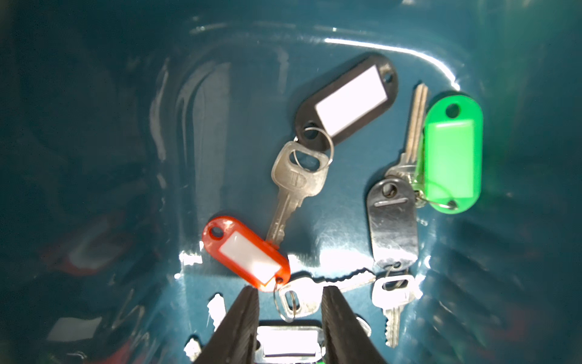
To set a sponge in the same half of the image as the green-tagged key located at column 453, row 124, should the robot put it in the right or left half? right
Is it false or true that the red-tagged key located at column 239, row 249 lies on the side of the green-tagged key located at column 453, row 124 opposite the left? false
Which sits closer to the frame's left border: the red-tagged key located at column 239, row 249 or the black-tagged key located at column 340, row 109? the red-tagged key
If paint floods the photo upward from the bottom, does the green-tagged key located at column 453, row 124 stay clear of it longer than the red-tagged key located at column 239, row 249? yes
